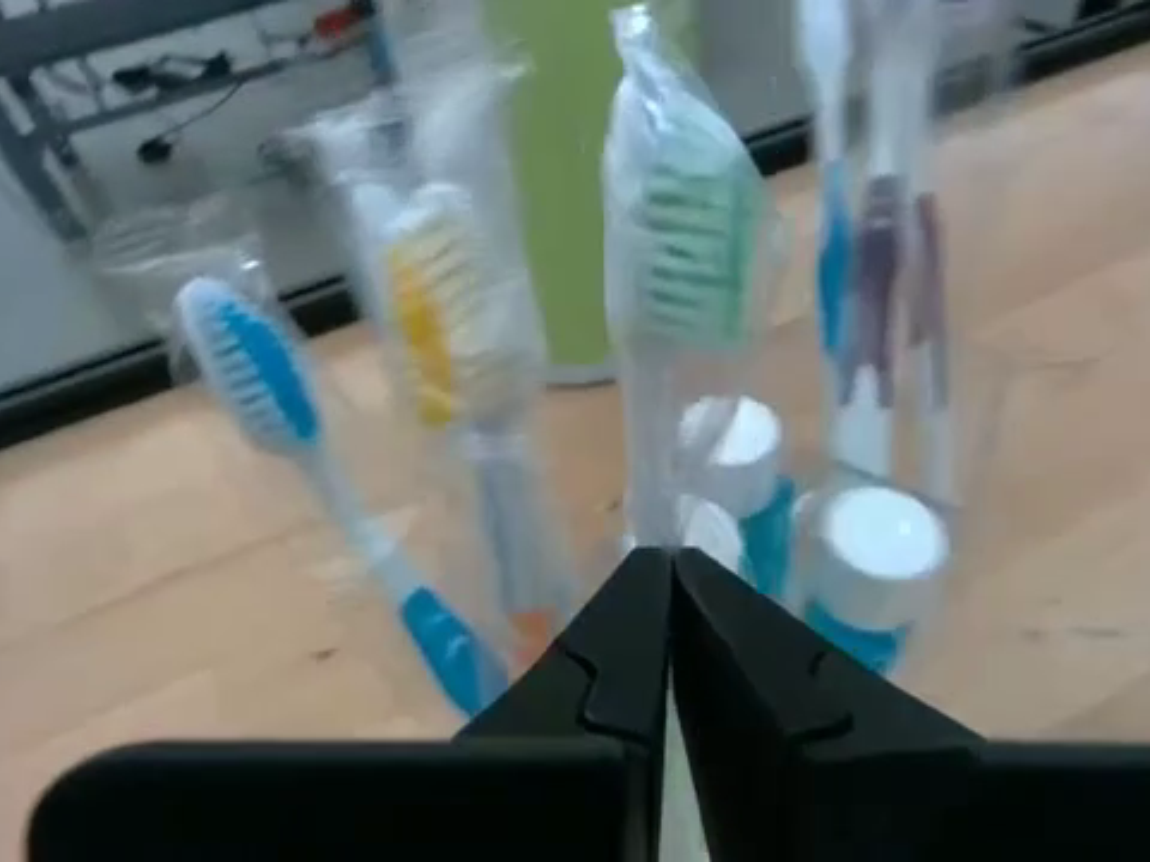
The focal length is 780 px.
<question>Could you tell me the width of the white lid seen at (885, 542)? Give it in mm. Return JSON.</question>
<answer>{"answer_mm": 23}</answer>
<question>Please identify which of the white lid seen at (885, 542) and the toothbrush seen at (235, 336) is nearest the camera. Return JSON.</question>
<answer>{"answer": "toothbrush"}</answer>
